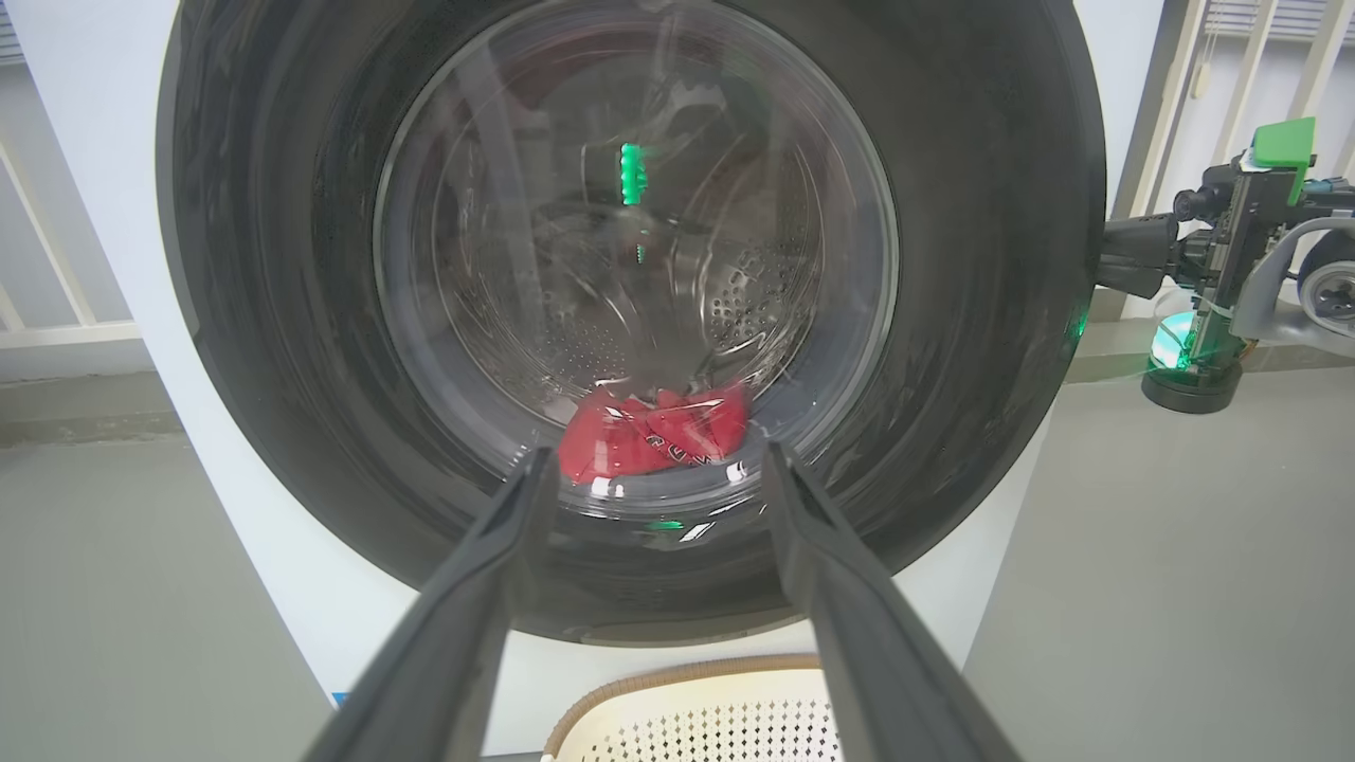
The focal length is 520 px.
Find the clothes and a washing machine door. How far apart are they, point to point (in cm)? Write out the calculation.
Clothes: at (651, 434), depth ≈ 41.7 cm
Washing machine door: at (986, 316), depth ≈ 29.3 cm
Difference across the image ≈ 21.1 cm
Depth difference = 41.7 − 29.3 = 12.4 cm
Straight-line distance = √(difference across the image² + depth difference²) = √(21.1² + 12.4²) = 24.5 cm
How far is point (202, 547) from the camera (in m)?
0.831
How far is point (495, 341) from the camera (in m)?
0.370
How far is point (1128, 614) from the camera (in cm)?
66.0
